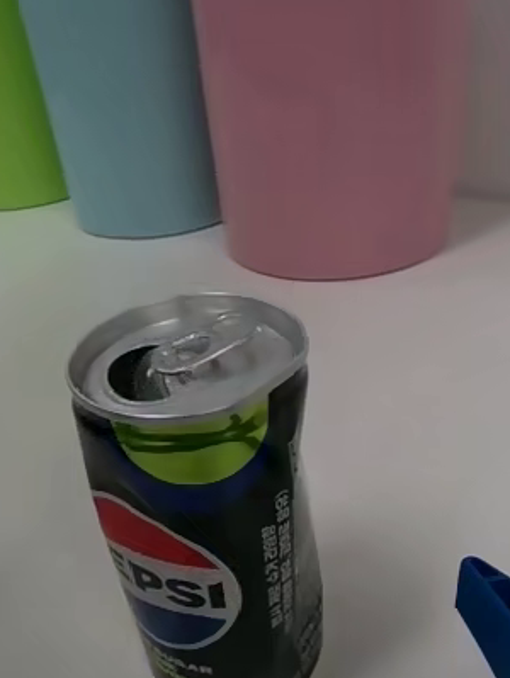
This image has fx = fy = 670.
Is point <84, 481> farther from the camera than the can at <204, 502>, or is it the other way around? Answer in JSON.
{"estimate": "point <84, 481>"}

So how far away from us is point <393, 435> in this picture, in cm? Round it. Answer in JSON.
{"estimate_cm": 28}

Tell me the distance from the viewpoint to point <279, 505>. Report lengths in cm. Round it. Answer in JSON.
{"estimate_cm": 14}

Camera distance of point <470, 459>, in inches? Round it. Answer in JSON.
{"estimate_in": 10}

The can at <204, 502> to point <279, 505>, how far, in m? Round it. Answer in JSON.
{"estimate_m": 0.02}

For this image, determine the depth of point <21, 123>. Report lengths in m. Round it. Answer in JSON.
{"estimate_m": 0.57}

